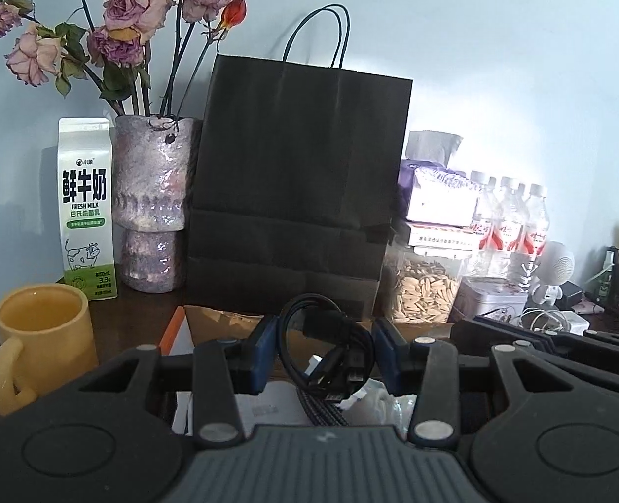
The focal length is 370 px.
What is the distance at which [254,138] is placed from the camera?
1.436 ft

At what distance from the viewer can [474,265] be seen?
0.554m

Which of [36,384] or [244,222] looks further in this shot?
[244,222]

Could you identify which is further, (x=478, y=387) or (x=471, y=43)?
(x=471, y=43)

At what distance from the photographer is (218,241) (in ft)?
1.535

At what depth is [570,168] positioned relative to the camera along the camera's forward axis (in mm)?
566

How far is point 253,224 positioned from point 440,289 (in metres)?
0.268

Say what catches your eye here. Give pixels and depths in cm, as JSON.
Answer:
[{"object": "yellow ceramic mug", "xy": [41, 339], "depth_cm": 22.8}, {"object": "white-and-green fresh milk carton", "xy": [85, 211], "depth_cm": 39.1}]

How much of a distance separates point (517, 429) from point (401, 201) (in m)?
0.411

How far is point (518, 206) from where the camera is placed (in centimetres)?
55.9

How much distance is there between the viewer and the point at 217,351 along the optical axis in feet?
0.308

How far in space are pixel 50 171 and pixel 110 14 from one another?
374 millimetres

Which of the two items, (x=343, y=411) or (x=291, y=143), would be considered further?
(x=291, y=143)

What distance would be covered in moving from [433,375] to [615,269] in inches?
31.48

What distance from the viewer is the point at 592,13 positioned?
0.465m

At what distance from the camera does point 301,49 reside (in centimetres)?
48.7

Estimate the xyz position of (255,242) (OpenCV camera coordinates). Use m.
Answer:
(-0.070, -0.011, 0.471)

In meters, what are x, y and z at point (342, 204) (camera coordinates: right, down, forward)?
(0.041, -0.059, 0.458)
